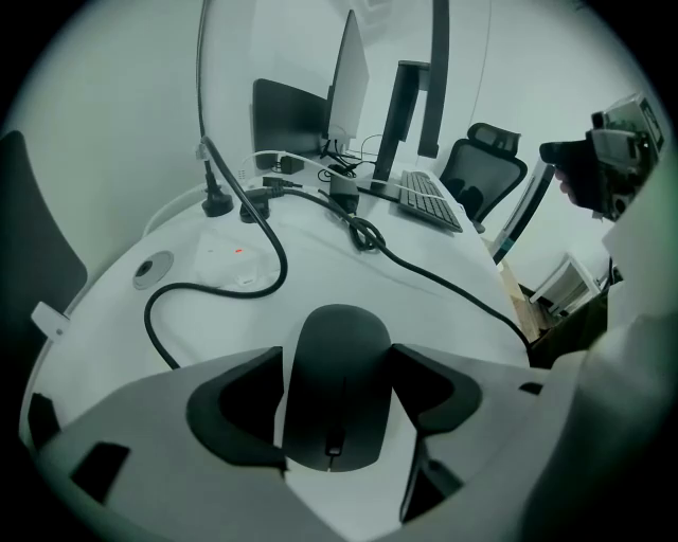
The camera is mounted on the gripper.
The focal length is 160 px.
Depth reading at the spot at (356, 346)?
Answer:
10.1 cm
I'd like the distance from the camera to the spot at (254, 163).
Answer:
35.0 cm
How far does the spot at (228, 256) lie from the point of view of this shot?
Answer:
13.0 cm
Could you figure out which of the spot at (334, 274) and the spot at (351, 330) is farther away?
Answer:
the spot at (334, 274)
